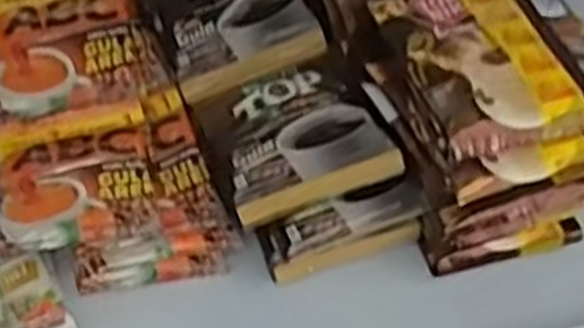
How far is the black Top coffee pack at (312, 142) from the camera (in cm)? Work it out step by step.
Endpoints: (212, 171), (378, 112)
True size ≈ 9.5 cm
Apparent size = √((378 − 212)² + (171 − 112)²) = 176 px
Focal length ≈ 940 px
Distance from the camera = focal length × true size ÷ apparent size = 940 × 9.5 ÷ 176 = 50.7 cm
